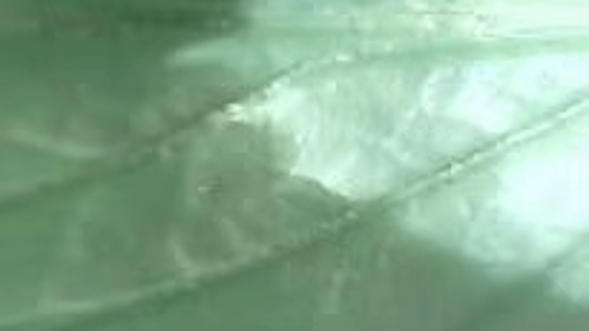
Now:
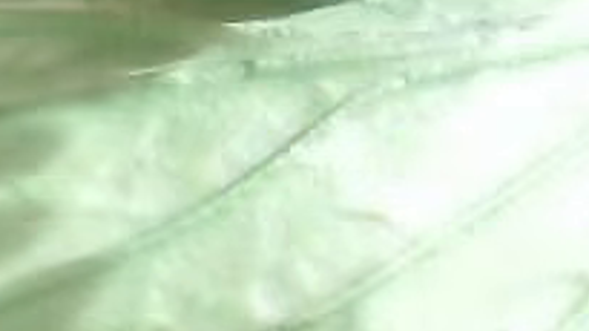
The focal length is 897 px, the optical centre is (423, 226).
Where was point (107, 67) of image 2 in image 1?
moved
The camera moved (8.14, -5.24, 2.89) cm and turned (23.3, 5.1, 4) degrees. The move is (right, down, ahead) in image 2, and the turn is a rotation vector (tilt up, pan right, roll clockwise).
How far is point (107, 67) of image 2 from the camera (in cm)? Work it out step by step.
In image 1: it moved, so can't triangulate
Depth by eye ≈ 9.8 cm
